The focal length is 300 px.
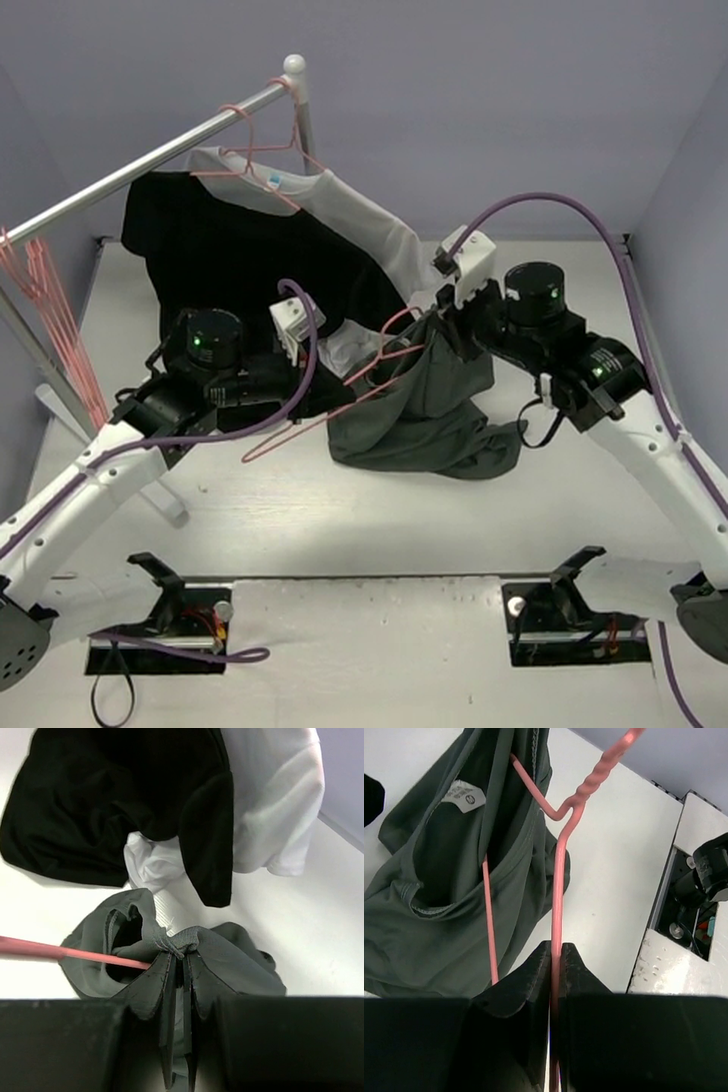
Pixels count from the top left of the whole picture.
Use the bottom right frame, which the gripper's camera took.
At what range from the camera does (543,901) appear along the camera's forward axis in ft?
1.437

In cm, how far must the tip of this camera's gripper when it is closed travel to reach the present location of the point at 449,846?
12.7

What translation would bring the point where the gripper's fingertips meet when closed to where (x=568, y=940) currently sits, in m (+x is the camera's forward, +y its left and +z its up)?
(0.290, -0.029, -0.026)

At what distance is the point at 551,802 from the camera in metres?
0.534

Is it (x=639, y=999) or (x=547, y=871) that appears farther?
(x=547, y=871)

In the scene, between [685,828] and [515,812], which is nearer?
[515,812]

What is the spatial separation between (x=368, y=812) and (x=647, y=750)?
598 mm

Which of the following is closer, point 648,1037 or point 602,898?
point 648,1037

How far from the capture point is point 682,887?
0.503m

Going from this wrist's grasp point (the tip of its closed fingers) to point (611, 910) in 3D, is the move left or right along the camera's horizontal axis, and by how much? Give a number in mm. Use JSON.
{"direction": "right", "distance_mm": 103}

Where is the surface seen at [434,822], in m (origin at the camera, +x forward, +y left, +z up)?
(0.212, 0.077, 0.061)

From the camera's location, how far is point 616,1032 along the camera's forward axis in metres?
0.034

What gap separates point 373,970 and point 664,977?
15.59 inches

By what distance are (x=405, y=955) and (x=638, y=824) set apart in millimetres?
477

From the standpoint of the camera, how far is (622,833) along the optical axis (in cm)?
55.6

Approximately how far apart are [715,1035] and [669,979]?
47.6 cm

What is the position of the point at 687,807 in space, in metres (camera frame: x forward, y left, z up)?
(0.639, -0.315, 0.229)

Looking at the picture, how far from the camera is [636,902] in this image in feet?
1.645

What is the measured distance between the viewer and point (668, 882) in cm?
53.4

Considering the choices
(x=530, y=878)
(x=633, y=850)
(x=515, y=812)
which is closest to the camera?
(x=515, y=812)

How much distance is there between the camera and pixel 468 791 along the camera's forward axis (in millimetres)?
196

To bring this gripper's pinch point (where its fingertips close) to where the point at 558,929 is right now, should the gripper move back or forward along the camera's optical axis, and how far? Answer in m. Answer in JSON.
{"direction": "back", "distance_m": 0.024}

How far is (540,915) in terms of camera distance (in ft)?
1.433

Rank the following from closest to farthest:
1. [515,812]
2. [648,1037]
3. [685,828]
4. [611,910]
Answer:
[648,1037] → [515,812] → [611,910] → [685,828]

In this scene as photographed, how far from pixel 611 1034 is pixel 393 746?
581mm

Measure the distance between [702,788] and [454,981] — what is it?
2.203 ft

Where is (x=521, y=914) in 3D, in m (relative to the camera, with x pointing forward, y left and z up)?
(0.422, 0.034, -0.006)
